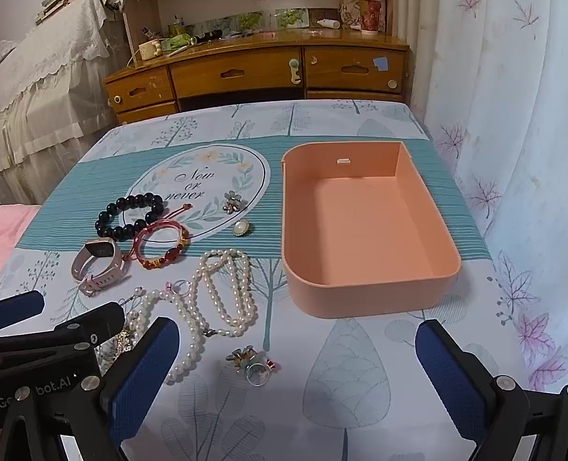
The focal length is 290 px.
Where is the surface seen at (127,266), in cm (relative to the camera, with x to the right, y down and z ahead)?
(-16.5, 3.6, 26.7)

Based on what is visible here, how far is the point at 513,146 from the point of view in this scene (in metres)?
0.34

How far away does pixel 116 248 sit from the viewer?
26.2 centimetres

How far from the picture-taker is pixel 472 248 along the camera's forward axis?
0.24 metres

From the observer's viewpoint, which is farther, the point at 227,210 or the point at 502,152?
the point at 502,152

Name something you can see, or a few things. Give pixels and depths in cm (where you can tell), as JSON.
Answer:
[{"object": "white curtain", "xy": [564, 157]}, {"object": "wooden desk", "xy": [257, 73], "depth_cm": 88.6}, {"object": "empty peach box", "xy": [368, 295], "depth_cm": 18.3}]

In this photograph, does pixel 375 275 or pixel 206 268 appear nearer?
pixel 375 275

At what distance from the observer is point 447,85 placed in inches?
20.21

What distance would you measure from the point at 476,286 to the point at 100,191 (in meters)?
0.50

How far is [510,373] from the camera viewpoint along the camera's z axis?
14.7cm

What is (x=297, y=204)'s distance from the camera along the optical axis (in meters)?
0.29

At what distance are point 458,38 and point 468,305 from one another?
1.805 ft

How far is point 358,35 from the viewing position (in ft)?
2.88

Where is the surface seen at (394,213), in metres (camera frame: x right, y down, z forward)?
(0.113, -0.019, 0.279)

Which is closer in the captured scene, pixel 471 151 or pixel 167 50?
pixel 471 151

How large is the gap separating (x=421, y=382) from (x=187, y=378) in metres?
0.17

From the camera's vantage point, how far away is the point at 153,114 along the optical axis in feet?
3.40

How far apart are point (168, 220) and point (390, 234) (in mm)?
234
